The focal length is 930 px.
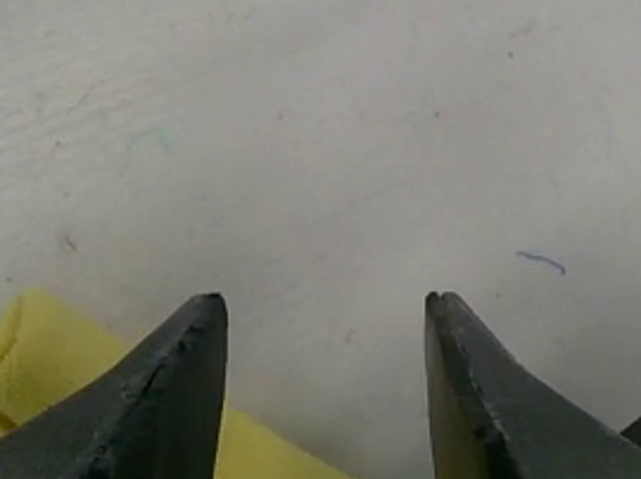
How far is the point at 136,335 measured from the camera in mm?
256

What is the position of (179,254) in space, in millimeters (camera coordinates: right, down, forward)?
(-39, 4, 265)

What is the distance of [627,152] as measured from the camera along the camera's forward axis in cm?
36.7

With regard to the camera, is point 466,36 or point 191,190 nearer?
point 191,190

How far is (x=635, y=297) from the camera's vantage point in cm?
35.7

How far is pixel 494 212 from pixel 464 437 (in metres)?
0.238

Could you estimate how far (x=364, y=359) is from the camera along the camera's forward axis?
0.954 feet

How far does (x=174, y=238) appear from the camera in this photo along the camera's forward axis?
26.5 cm

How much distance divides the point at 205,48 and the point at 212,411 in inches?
6.63

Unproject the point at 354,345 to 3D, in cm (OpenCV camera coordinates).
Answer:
(1.1, 3.2, 29.0)

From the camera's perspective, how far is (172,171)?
26.7cm

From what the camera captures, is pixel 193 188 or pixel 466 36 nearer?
pixel 193 188

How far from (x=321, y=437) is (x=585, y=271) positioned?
12.7cm

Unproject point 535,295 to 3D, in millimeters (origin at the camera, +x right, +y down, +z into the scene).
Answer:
(77, 20, 330)

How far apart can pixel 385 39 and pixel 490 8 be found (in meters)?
0.053

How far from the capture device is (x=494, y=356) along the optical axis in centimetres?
11.3

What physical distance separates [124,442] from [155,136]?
7.28 inches

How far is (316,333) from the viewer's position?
0.930 ft

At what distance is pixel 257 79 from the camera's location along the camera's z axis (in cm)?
28.5

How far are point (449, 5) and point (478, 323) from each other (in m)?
0.228
